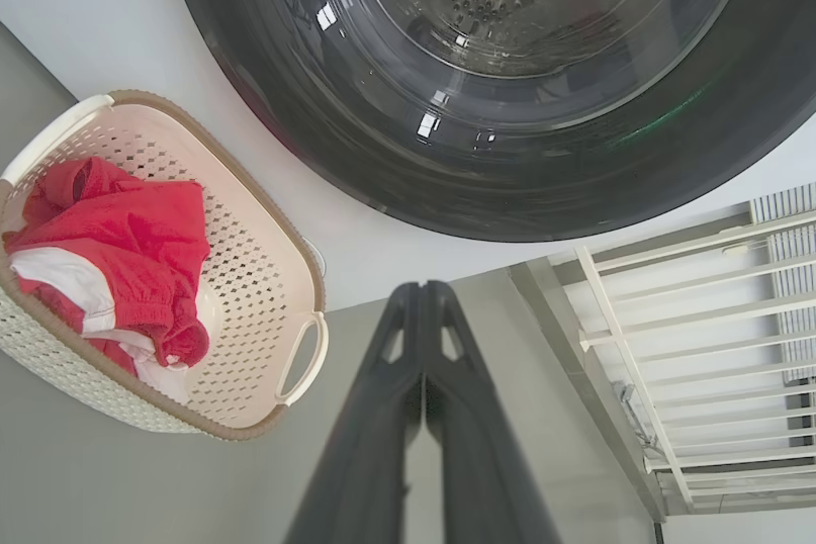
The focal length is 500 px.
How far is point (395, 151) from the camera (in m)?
0.424
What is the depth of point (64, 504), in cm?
39.0
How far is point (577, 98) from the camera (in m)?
0.417
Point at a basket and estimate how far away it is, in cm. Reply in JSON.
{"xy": [126, 126], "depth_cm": 42.4}
